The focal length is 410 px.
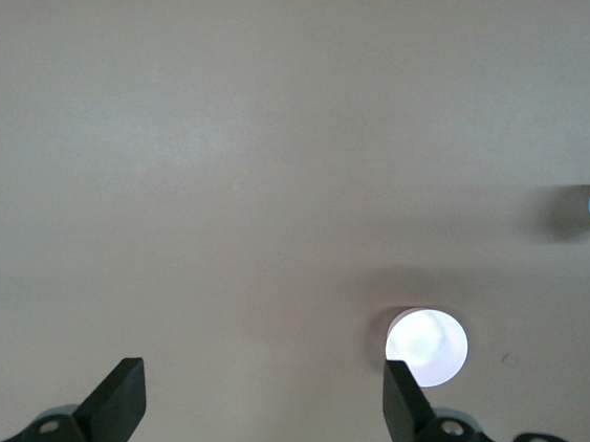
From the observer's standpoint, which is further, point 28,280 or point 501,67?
point 28,280

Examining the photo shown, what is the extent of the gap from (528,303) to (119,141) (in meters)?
0.658

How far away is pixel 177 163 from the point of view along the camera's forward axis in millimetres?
599

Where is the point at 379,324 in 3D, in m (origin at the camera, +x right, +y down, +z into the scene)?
(0.130, 0.159, 0.621)

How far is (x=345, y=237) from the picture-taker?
0.607 meters

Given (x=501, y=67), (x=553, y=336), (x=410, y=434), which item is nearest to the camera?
(x=410, y=434)

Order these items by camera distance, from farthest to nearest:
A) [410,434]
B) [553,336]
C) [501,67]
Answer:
[553,336] > [501,67] > [410,434]

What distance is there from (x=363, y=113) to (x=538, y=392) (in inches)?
20.04

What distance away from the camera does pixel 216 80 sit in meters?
0.585

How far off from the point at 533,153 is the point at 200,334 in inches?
22.23

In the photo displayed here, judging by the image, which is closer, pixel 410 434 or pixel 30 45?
pixel 410 434

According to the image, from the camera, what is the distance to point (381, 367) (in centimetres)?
62.8

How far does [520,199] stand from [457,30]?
257 millimetres

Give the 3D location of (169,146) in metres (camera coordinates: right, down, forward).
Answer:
(-0.185, -0.110, 0.597)

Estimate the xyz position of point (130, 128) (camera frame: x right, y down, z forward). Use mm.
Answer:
(-242, -136, 594)

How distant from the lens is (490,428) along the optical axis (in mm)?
636

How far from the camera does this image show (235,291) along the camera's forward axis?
61.9 cm

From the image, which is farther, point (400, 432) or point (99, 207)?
point (99, 207)

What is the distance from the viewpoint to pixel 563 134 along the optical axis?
1.919ft

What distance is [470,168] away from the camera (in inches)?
23.33

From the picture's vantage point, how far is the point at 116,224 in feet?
2.002

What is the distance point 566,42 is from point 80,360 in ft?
2.833

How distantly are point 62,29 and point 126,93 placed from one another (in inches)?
4.97
